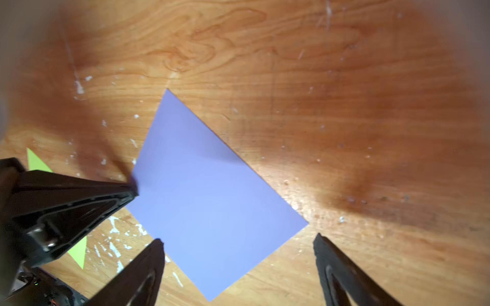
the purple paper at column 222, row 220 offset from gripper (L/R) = Left: 0.6 inches.
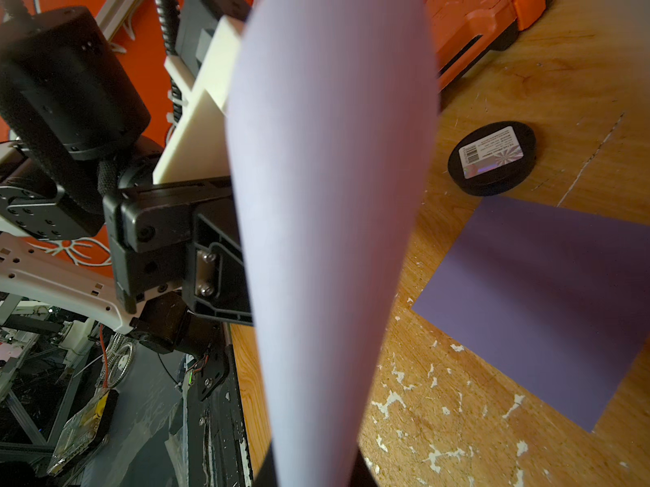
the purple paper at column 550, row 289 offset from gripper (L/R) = Right: 7.7 inches.
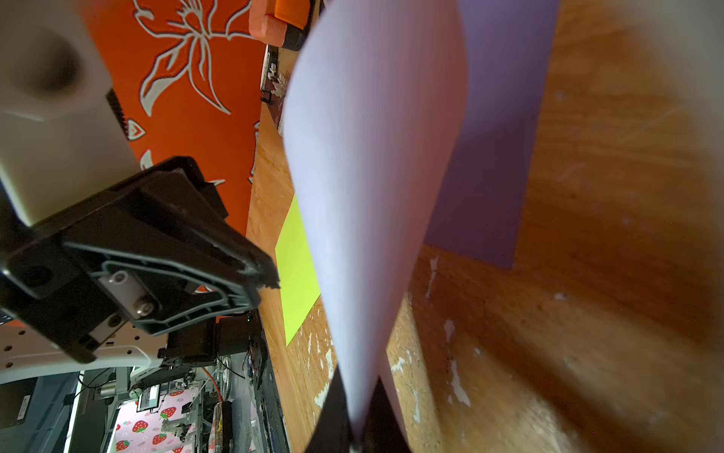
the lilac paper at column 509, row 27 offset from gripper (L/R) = Right: 2.5 inches.
